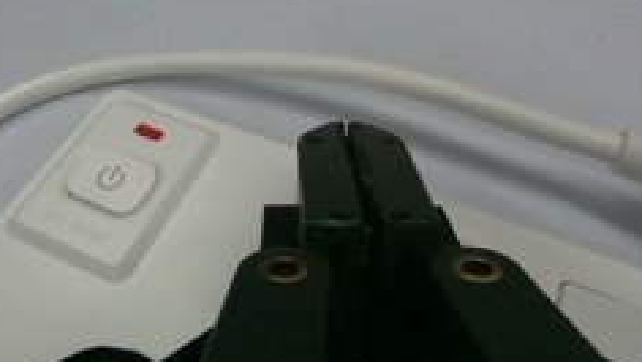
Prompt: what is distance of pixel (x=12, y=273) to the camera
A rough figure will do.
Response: 110 mm.

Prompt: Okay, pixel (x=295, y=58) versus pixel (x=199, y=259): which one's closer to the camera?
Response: Pixel (x=199, y=259).

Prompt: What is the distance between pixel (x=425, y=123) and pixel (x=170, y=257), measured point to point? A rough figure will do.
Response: 82 mm.

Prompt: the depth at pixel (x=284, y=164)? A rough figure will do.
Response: 123 mm.

